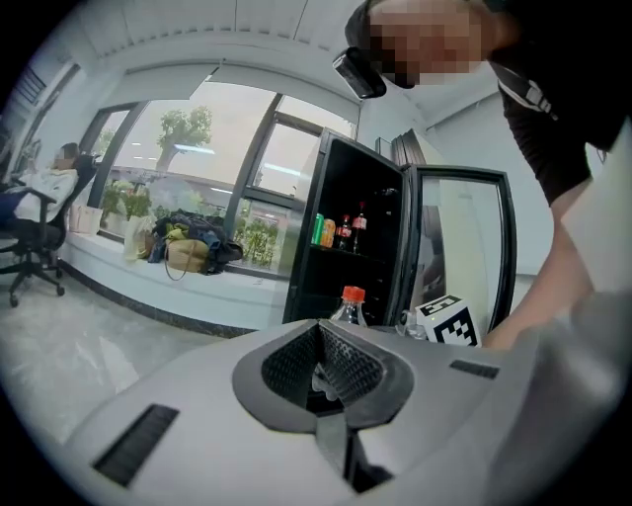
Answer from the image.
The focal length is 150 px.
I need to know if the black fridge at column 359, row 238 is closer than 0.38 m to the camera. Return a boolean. false
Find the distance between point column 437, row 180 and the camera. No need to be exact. In this image, the depth of point column 437, row 180 is roughly 42 cm.
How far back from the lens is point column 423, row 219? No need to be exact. From where the picture was taken, point column 423, row 219 is about 44 cm away.
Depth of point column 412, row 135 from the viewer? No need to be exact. Point column 412, row 135 lies at roughly 85 cm from the camera.
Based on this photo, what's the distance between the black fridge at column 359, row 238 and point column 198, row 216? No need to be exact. The distance separating the black fridge at column 359, row 238 and point column 198, row 216 is roughly 117 cm.
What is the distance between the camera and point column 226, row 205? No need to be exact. From the lens, point column 226, row 205 is about 103 cm away.
